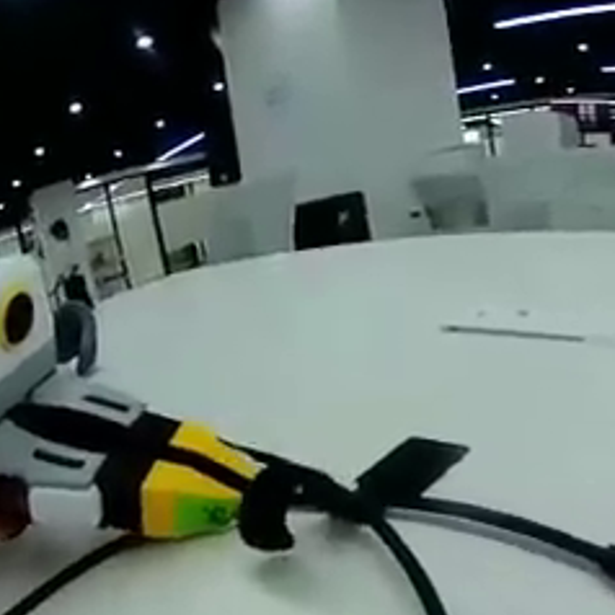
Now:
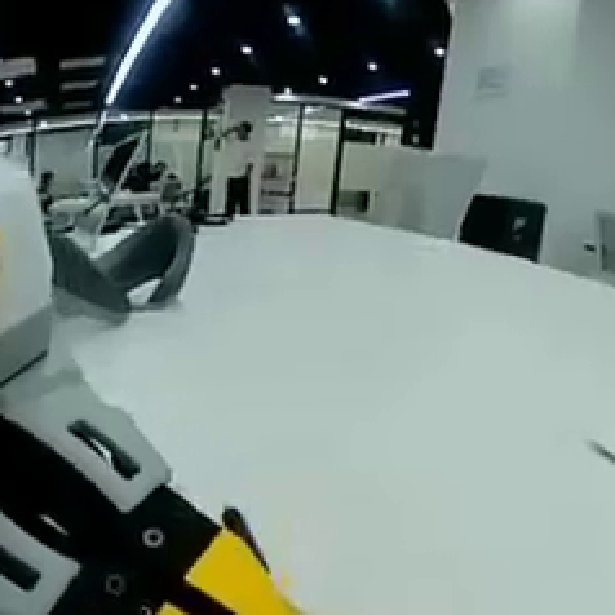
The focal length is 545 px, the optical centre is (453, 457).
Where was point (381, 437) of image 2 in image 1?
[296, 372]
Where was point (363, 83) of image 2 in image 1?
[156, 143]
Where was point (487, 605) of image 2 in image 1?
[398, 411]
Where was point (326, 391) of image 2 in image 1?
[245, 366]
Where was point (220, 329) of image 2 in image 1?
[143, 368]
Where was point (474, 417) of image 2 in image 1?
[354, 342]
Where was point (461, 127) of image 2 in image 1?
[261, 150]
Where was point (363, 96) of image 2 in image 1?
[160, 155]
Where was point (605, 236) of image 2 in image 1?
[425, 197]
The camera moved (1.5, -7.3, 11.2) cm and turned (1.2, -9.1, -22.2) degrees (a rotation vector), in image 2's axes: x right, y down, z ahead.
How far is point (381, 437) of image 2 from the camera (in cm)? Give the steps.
In image 1: (296, 372)
Lens distortion: too large to triangulate
Estimated depth ≈ 29.2 cm
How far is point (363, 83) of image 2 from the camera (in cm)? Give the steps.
In image 1: (156, 143)
Lens distortion: too large to triangulate
Estimated depth ≈ 533.3 cm
